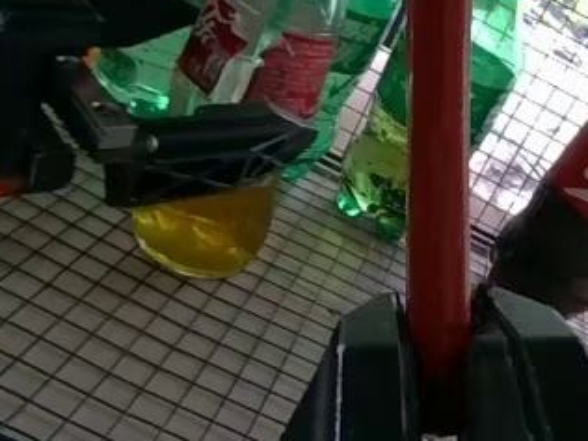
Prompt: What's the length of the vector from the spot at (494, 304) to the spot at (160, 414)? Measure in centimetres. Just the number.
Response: 16.4

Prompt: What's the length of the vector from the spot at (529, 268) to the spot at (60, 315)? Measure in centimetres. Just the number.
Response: 20.9

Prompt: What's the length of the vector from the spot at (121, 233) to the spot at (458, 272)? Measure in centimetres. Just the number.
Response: 23.0

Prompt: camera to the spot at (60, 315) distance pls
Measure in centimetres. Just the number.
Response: 24.7

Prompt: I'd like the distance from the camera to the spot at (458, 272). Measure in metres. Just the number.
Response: 0.081

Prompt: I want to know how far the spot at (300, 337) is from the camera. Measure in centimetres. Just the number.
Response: 28.1

